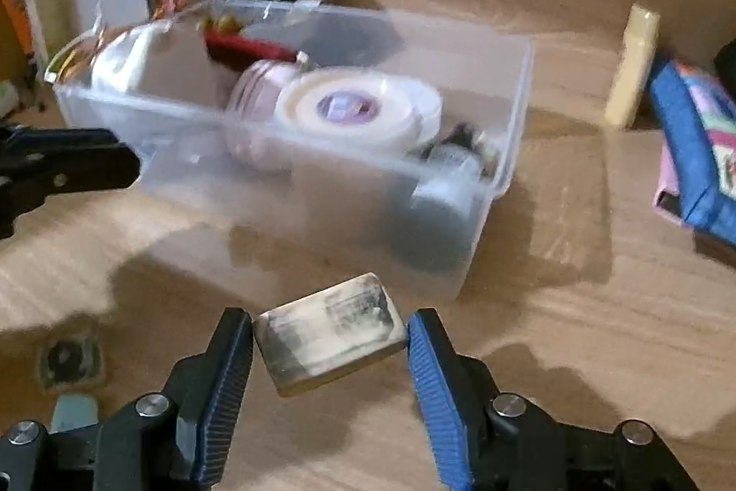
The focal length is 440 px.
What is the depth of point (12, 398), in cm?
16.1
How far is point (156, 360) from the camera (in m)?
0.182
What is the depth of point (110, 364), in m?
0.180
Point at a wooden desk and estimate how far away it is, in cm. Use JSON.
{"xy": [584, 367], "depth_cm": 16.5}
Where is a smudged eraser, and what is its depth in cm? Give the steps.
Position in the image: (329, 342)
Edges: (263, 360), (396, 308)
Size in pixels = √((396 − 263)² + (360 − 308)²) = 143 px
Real size ≈ 3.9 cm
Depth = focal length × real size / size in pixels = 440 × 3.9 / 143 = 12.0 cm
